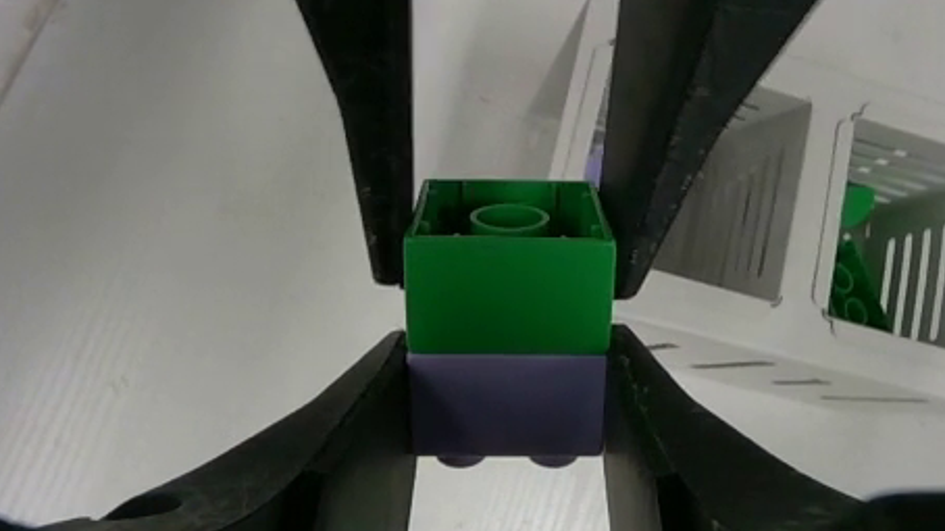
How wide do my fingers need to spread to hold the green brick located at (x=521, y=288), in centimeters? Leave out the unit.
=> 3.2
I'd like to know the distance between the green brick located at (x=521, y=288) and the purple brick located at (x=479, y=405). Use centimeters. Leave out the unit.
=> 2.1
